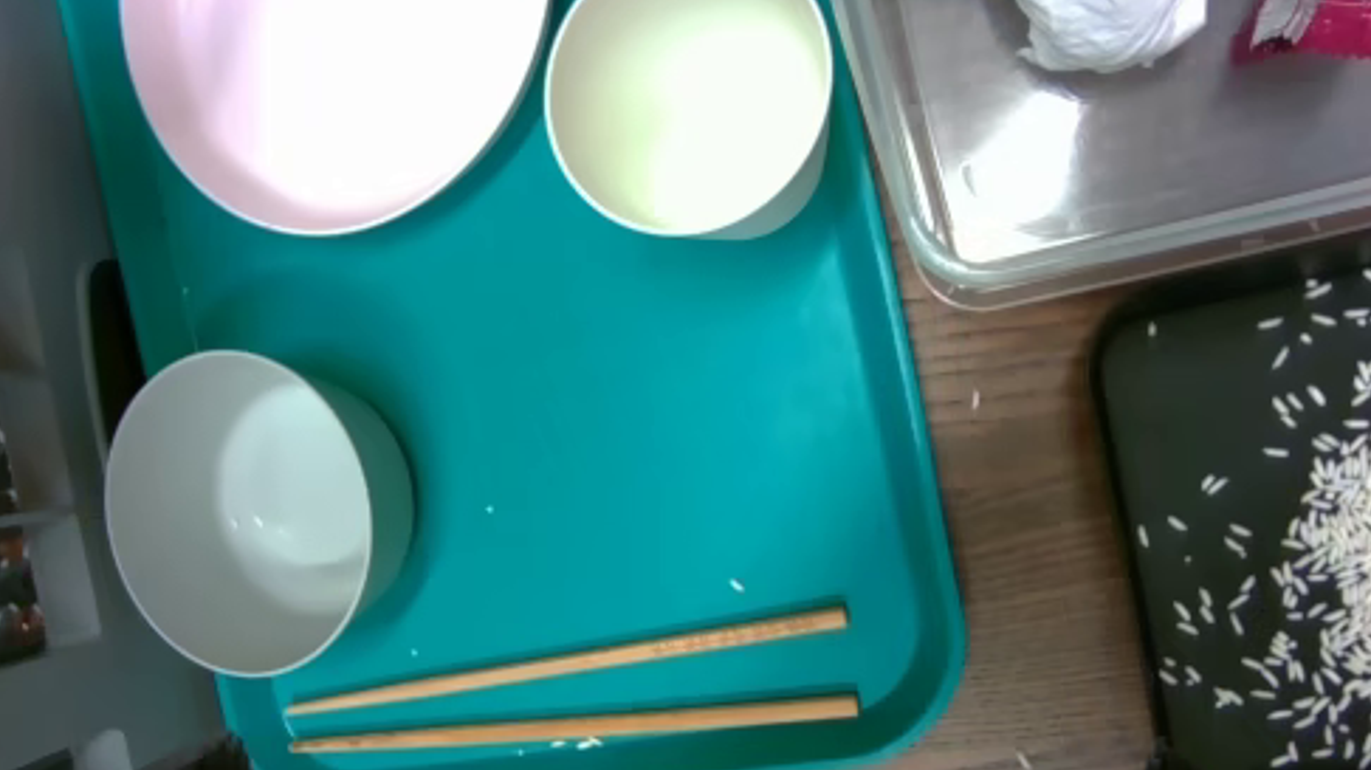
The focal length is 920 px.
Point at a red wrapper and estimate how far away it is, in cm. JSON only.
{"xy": [1330, 12], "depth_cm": 22.8}
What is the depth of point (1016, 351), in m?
0.30
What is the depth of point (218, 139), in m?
0.36
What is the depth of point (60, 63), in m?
0.37
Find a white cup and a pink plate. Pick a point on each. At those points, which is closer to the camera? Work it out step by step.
White cup: at (689, 57), depth ≈ 24.1 cm
Pink plate: at (334, 60), depth ≈ 35.4 cm
Compare the depths: 24.1 < 35.4
Answer: white cup
